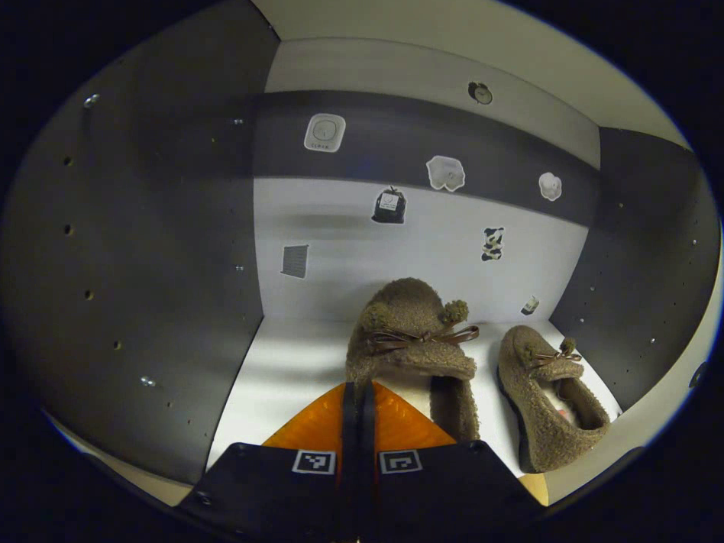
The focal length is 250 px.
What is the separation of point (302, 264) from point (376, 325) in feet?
0.55

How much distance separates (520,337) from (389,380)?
187 mm

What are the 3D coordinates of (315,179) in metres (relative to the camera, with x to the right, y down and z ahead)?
(-0.051, -0.113, 0.245)

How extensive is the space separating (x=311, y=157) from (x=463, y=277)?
10.13 inches

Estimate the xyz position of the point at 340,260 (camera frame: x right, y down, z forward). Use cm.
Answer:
(-2.5, -1.6, 29.3)

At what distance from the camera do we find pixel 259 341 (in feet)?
0.93

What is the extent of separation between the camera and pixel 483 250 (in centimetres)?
29.6

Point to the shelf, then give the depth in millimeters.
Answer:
[286,366], 257 millimeters

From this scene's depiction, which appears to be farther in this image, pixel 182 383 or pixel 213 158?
pixel 213 158

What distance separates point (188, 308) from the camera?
0.463 ft

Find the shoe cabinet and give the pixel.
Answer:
[137, 247]

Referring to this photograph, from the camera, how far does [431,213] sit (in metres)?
0.27

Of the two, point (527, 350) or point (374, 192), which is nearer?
point (527, 350)

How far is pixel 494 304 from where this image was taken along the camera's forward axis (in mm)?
343

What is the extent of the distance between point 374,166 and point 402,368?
223 millimetres

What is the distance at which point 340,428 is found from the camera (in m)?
0.09

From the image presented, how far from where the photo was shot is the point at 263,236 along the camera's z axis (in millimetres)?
272

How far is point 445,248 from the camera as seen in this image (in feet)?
0.96

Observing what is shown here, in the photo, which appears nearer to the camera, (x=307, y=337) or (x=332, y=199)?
(x=332, y=199)
